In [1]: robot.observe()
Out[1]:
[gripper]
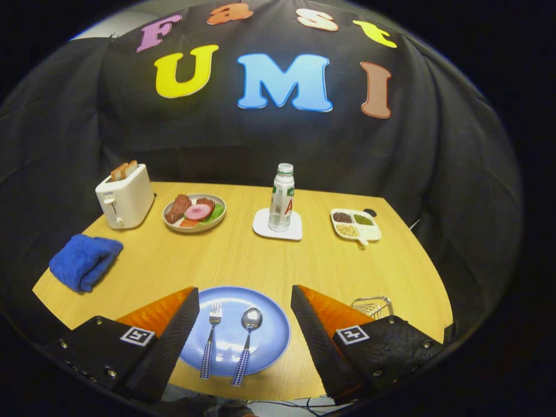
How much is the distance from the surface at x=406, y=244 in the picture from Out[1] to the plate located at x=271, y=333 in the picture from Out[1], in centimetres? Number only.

51.8

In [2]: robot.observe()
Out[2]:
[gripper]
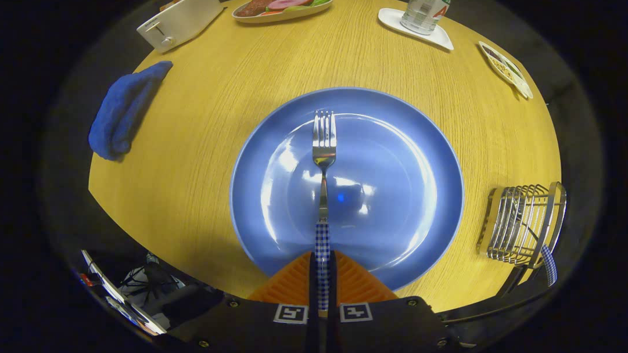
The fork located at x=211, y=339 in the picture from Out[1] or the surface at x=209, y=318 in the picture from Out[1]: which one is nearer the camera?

fork located at x=211, y=339 in the picture from Out[1]

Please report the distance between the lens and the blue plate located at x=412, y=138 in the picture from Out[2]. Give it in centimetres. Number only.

16.2

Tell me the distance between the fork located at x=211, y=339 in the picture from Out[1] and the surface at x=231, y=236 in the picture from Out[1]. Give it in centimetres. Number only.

31.1

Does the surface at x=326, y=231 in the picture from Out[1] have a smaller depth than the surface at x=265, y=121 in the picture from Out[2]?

Nope.

